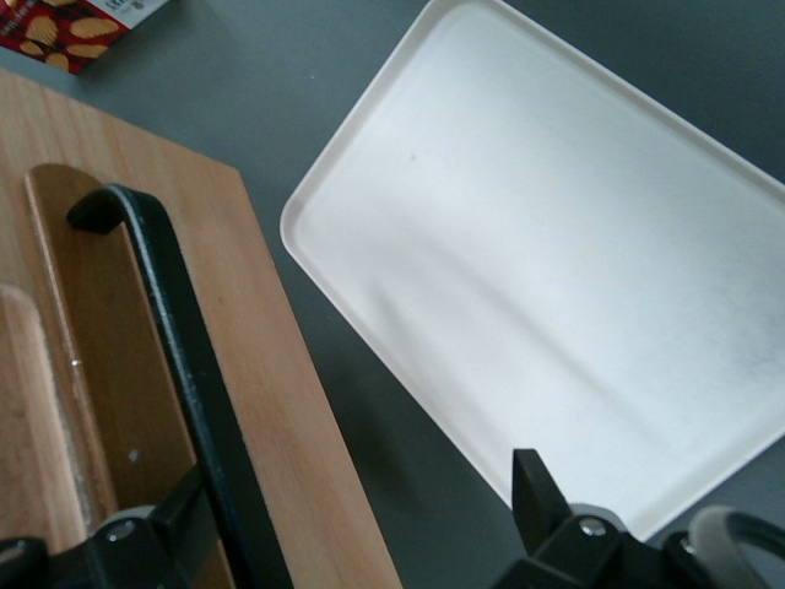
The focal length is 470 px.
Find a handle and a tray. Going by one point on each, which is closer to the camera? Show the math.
Handle: pixel (184, 355), depth: about 12.6 cm
Tray: pixel (551, 270), depth: about 34.2 cm
Comparison: 12.6 < 34.2
Closer: handle
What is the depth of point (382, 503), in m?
0.397
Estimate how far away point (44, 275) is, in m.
0.144
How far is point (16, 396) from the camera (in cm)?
13.5
